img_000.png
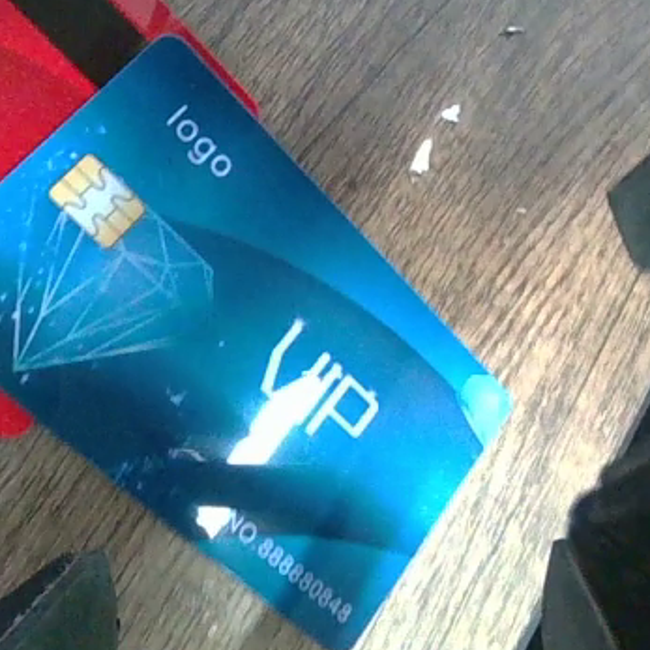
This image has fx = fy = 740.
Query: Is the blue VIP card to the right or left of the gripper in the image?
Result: Left.
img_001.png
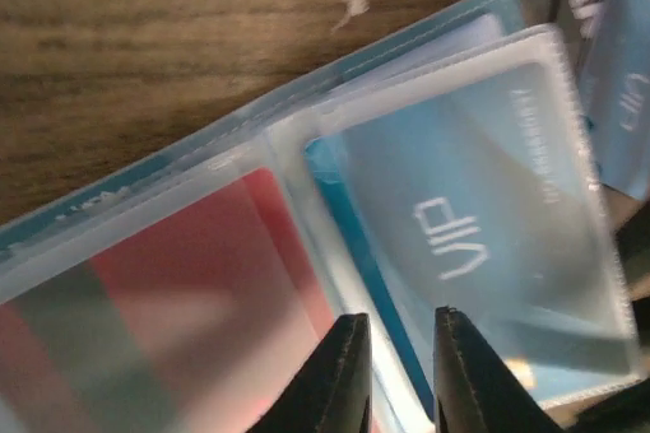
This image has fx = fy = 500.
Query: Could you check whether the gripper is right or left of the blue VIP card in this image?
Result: Left.
